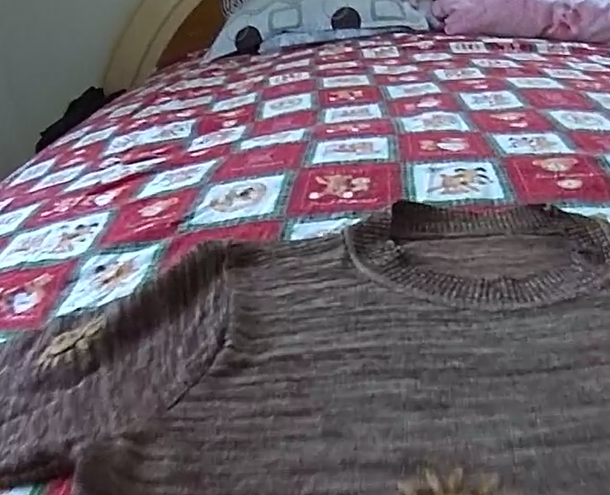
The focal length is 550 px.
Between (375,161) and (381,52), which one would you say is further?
(381,52)

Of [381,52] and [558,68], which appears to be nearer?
[558,68]

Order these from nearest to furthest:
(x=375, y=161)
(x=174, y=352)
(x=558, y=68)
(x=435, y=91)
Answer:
(x=174, y=352) → (x=375, y=161) → (x=435, y=91) → (x=558, y=68)

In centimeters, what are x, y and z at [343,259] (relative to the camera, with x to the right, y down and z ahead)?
(2.4, 0.8, 34.9)

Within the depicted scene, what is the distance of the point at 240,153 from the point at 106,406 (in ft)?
1.263

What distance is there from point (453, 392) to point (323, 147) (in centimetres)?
38.1

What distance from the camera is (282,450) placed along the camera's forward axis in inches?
8.76

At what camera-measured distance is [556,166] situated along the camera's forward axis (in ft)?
1.484

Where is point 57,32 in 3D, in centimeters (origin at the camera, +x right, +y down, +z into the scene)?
(-89.1, -83.9, 174.3)

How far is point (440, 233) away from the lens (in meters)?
0.366

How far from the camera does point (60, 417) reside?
10.74 inches

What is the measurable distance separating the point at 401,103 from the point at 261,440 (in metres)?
0.588

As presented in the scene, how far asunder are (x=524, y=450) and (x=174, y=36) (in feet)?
5.933

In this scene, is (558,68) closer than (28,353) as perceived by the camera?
No

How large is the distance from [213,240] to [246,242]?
0.023 meters

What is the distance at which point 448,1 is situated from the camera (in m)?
1.310

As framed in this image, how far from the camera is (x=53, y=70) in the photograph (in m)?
1.803

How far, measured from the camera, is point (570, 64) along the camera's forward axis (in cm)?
89.8

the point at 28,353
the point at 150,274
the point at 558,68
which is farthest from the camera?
the point at 558,68

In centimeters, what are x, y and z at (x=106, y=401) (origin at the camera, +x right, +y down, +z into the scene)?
(-11.1, 8.0, 27.7)

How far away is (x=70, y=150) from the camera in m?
0.897

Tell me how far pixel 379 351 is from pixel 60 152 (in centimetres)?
83.8

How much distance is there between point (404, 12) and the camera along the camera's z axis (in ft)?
4.435
